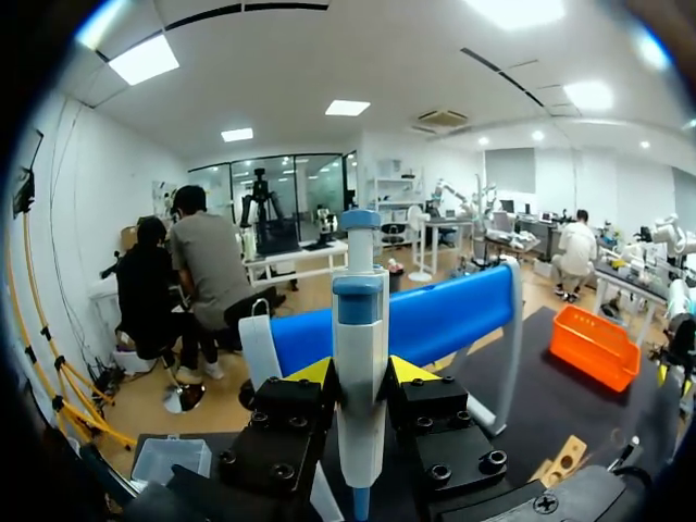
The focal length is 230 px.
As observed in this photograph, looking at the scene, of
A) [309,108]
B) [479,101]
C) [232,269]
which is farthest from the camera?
[309,108]

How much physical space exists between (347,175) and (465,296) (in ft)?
19.033

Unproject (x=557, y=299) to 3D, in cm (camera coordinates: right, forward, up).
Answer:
(248.0, 209.2, -34.0)

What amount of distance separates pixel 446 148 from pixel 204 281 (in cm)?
570.7

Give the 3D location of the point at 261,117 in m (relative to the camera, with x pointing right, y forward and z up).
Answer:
(-1.591, 2.894, 2.516)

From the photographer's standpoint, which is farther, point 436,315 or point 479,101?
point 479,101

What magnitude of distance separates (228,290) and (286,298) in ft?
5.523

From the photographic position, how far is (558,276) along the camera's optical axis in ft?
7.607

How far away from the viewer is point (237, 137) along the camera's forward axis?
343.8 centimetres

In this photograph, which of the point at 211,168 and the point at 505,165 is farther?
the point at 505,165

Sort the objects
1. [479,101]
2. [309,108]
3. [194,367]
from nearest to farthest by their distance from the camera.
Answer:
1. [194,367]
2. [479,101]
3. [309,108]

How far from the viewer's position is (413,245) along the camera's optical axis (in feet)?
11.915

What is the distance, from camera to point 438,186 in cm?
253.9

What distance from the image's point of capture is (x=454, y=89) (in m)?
2.136

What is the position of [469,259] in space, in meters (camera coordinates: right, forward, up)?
(1.526, 2.957, 0.182)

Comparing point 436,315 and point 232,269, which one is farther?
point 232,269

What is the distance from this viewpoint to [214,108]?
208.2 cm

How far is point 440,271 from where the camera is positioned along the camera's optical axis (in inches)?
130.68

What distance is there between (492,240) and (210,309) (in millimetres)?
2071

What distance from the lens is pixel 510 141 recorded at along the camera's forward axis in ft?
12.241

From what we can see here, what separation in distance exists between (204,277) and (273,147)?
4.927m

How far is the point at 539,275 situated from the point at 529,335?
11.109 ft

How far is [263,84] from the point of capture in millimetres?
1869
